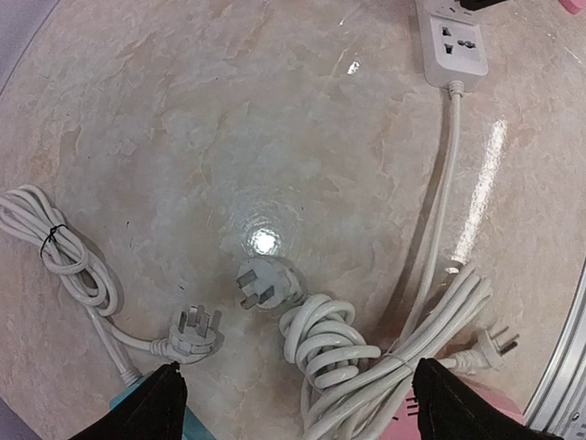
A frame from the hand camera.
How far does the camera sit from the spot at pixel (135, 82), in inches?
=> 10.5
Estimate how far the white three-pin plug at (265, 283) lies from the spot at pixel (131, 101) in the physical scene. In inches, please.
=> 8.2
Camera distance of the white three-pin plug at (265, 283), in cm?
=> 23.3
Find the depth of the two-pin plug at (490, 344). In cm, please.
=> 21.5
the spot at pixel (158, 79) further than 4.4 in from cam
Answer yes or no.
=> Yes.
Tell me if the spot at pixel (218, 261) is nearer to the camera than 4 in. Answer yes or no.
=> No.
